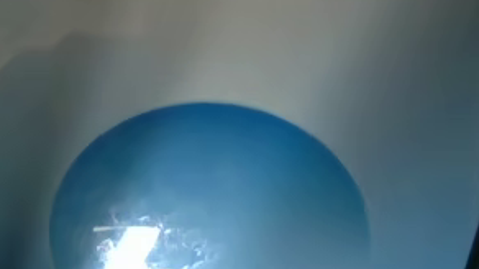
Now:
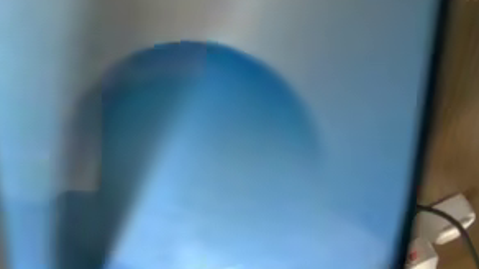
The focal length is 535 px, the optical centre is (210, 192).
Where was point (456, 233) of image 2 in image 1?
hidden
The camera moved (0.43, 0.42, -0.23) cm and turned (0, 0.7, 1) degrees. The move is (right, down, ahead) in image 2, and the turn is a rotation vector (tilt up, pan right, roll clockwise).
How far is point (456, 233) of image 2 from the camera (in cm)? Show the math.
Match in image 1: hidden, so can't triangulate
Depth: about 54.0 cm
